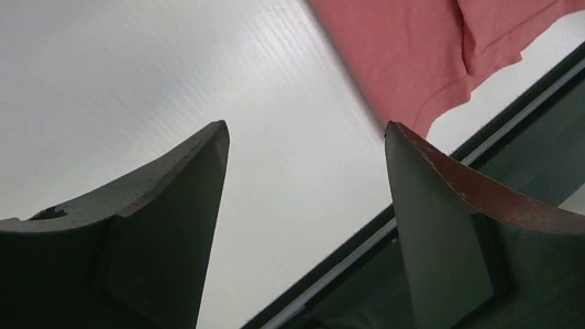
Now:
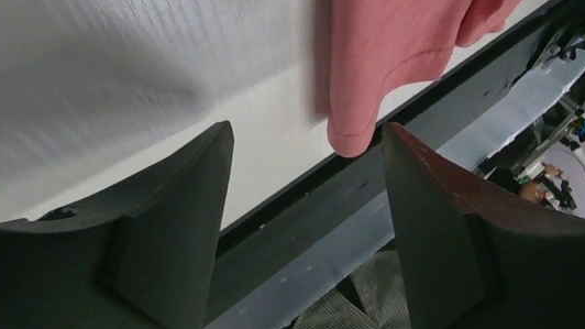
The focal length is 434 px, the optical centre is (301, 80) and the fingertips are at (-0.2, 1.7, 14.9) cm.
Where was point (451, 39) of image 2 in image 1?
[461, 72]
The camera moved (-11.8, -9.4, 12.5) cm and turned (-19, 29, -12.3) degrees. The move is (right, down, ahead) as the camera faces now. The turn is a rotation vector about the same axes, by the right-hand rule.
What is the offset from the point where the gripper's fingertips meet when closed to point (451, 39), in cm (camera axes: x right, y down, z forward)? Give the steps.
Match in image 1: (461, 72)
Lens distortion: small
With the camera's turn undone = (461, 72) rotated by (19, -29, 12.3) degrees = (250, -65)
Disparity in x = 250 - 451 = -201 px
Pixels from centre = 250 - 301 = -51 px
Depth = (focal length × move right - pixels from centre × move ahead) / disparity = (434 × (-11.8) - (-51) × 12.5) / (-201) = (-5121.2 - (-637.5)) / (-201) = -4483.7 / (-201) = 22.3 cm
Right of the camera = (x - centre x) × depth / focal length = (451 - 301) × 22.3 / 434 = 7.7 cm
Down from the camera = (y - centre y) × depth / focal length = (39 - 80) × 22.3 / 434 = -2.1 cm
Offset = (right, down, depth) - fingertips = (7.7, -2.1, 22.3) - (-0.2, 1.7, 14.9) = (7.9, -3.8, 7.4) cm
Between the fingers? no
